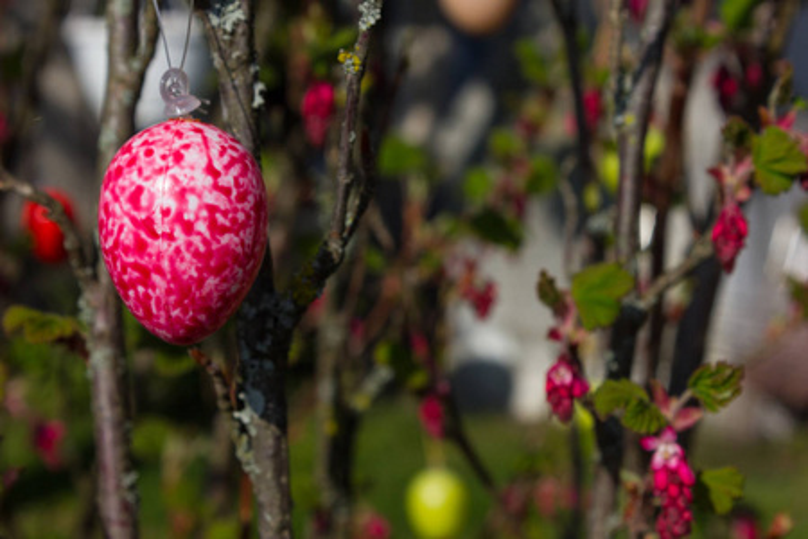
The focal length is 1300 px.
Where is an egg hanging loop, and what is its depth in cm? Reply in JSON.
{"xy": [176, 94], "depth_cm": 36.1}
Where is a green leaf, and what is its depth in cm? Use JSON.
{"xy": [600, 293], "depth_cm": 39.1}
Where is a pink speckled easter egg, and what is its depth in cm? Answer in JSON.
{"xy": [182, 227], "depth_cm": 34.6}
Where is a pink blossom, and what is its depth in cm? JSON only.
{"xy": [729, 236], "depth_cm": 39.7}
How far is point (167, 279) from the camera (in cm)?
34.9
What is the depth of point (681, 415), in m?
0.39
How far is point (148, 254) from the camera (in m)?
0.35
